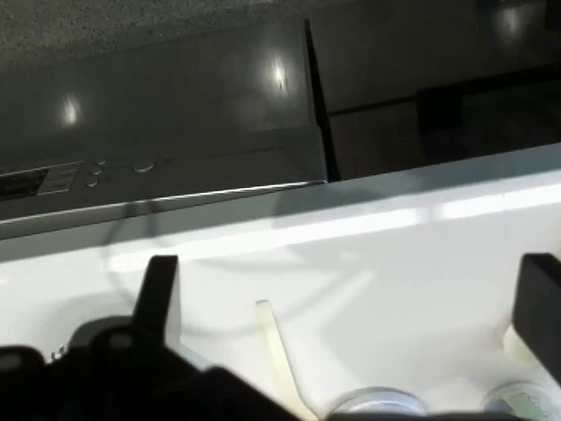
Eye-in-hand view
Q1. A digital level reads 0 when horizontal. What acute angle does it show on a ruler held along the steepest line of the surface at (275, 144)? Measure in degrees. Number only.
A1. 89

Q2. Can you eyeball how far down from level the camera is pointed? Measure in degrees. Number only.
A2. 62

